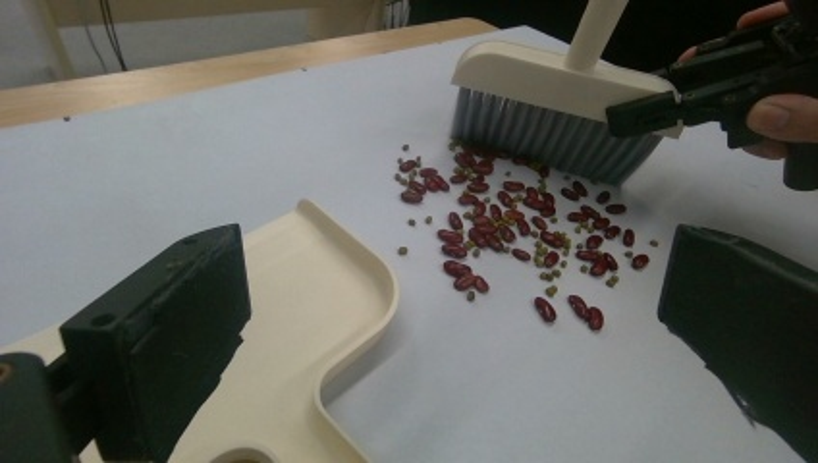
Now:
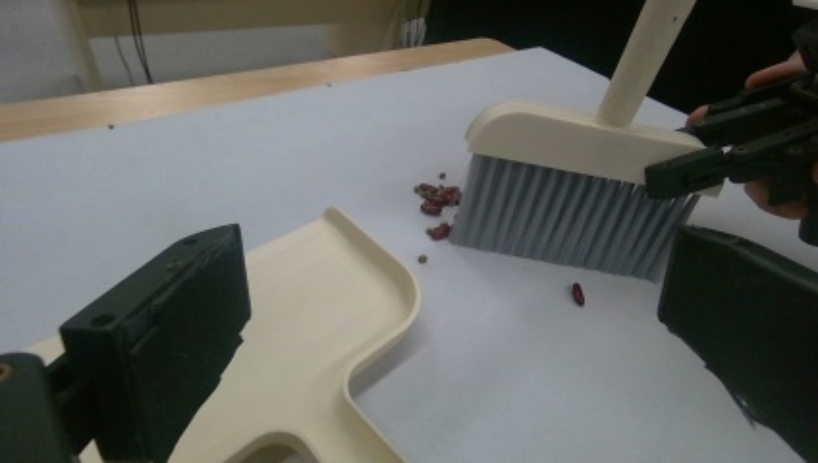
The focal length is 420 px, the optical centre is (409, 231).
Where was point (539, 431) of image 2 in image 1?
[527, 431]
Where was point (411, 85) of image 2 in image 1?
[391, 68]
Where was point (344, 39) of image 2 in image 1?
[327, 24]
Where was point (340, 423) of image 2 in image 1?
[312, 433]
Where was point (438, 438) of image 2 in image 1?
[420, 445]
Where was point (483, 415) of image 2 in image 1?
[467, 417]
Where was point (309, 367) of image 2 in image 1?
[279, 373]
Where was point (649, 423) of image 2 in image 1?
[642, 417]
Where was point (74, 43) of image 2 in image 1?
[42, 33]
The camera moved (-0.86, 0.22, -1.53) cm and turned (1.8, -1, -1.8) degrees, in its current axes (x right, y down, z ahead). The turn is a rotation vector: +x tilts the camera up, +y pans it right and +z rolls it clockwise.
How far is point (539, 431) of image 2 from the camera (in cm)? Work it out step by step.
In image 1: (527, 431)
Lens distortion: small
With the camera's turn undone = (527, 431) rotated by (-1.8, 1, 1.8) degrees = (530, 452)
Disparity in y = 452 - 431 = 21 px
Pixels from centre = 452 - 231 = 221 px
Depth = (focal length · move down - pixels from centre · move ahead) / disparity = (420 · 0.22 - 221 · (-1.53)) / 21 = (92.4 - (-338.13)) / 21 = 430.53 / 21 = 20.5 cm
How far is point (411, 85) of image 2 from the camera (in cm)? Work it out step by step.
In image 1: (391, 68)
Lens distortion: small
With the camera's turn undone = (391, 68) rotated by (-1.8, 1, 1.8) degrees = (403, 83)
Disparity in x = 403 - 411 = -8 px, too small to triangulate
Depth ≈ 47.1 cm
